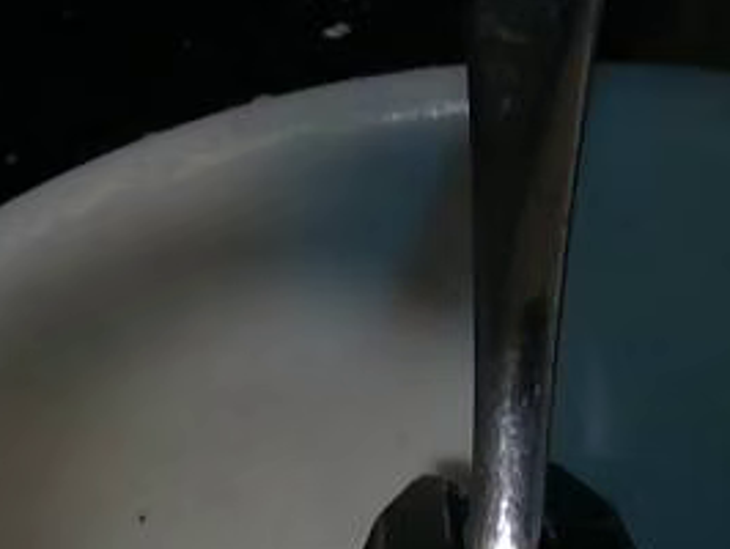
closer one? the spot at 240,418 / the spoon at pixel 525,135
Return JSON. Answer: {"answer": "spoon at pixel 525,135"}
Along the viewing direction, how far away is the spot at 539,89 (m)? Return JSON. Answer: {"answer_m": 0.081}
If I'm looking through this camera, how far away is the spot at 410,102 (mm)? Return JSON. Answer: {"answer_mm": 99}
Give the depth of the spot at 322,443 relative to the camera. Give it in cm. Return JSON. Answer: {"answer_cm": 11.6}
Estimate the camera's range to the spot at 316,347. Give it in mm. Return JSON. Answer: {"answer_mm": 113}
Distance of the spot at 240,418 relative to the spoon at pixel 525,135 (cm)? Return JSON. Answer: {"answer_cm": 4.8}
